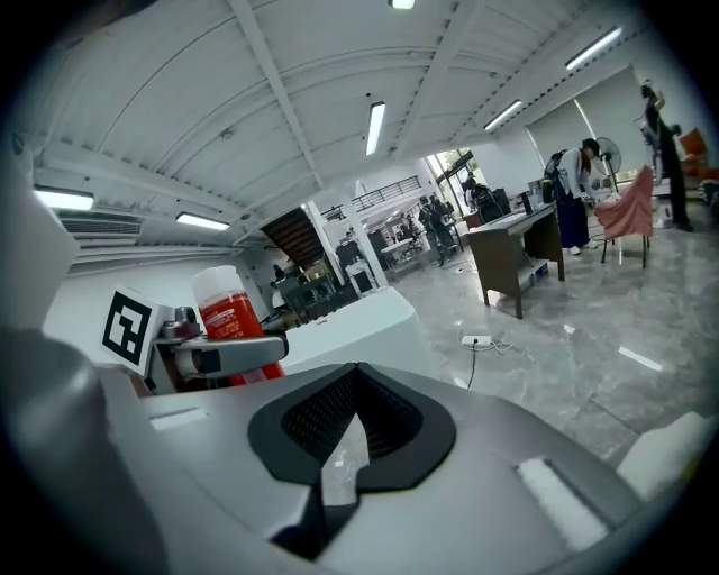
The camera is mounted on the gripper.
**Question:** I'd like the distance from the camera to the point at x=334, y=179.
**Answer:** Approx. 343.6 centimeters.

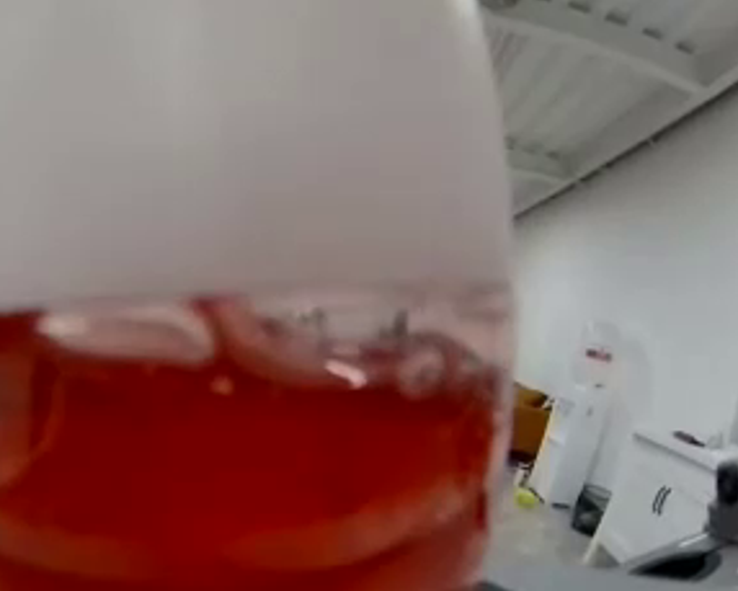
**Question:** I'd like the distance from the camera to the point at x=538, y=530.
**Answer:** Approx. 225.6 centimeters.

